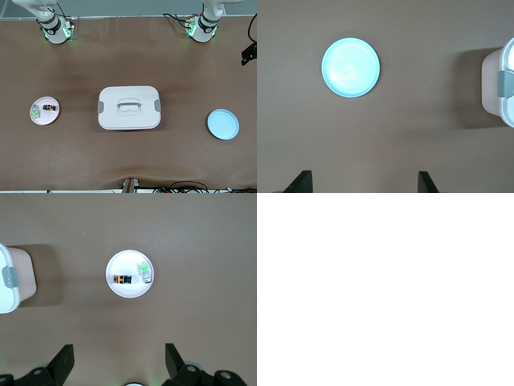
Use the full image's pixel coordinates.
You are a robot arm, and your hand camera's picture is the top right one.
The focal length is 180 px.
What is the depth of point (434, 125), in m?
0.608
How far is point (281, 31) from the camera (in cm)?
57.5
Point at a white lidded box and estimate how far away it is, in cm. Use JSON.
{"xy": [512, 88], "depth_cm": 43.2}
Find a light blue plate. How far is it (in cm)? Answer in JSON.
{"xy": [351, 67], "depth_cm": 58.3}
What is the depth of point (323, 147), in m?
0.627
